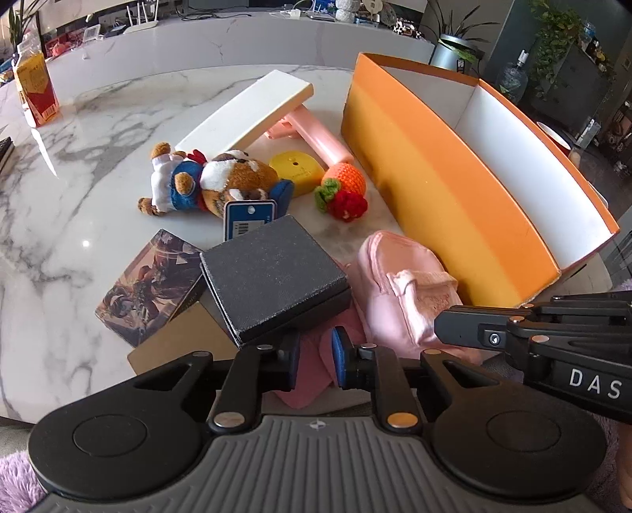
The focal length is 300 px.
[request] Compare the depth of the spot at <202, 202> and the spot at <532, 149>. Which is farther?
[reply] the spot at <532, 149>
[request] Compare the depth of the spot at <168, 184> and the spot at <486, 191>. Which is farther?
[reply] the spot at <168, 184>
[request] Compare the depth of the spot at <412, 73> and the spot at <538, 374>. Which is farther?
[reply] the spot at <412, 73>
[request] Distance of the spot at <286, 360> from the lens in mm?
[reply] 103 mm
[request] Distance between the spot at <286, 360> and the spot at <412, 73> please
I need it in mm.
[reply] 329 mm
[request] How far is it from the spot at <538, 374> over to the spot at <486, 191> in mm?
[reply] 123 mm
